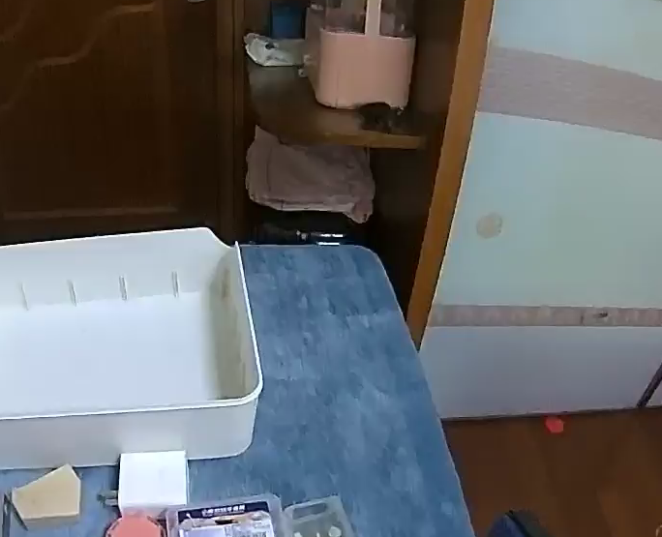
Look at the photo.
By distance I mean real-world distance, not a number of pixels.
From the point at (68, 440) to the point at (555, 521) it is 112.0cm.
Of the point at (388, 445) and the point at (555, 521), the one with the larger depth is the point at (555, 521).
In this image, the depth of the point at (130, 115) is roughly 146.2cm.
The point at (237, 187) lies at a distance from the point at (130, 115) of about 34.9cm.
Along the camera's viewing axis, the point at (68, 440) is 42.3cm out.
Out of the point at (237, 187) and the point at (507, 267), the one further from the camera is the point at (237, 187).
